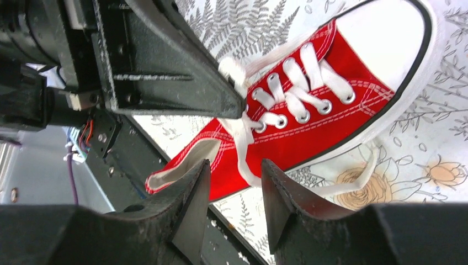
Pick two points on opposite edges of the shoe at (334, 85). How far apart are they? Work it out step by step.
Physical size ~ 19.7 cm
Endpoints: (185, 147), (445, 41)
Size in the image = sqrt((445 - 185)**2 + (147 - 41)**2) = 281 px
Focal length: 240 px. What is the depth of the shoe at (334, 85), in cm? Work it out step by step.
Depth = focal length * physical size / size in the image = 240 * 19.7 / 281 = 16.8 cm
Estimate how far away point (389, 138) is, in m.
0.181
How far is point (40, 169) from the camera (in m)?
0.540
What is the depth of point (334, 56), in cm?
16.6
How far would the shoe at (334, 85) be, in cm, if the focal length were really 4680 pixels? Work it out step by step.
Depth = focal length * physical size / size in the image = 4680 * 19.7 / 281 = 328.1 cm
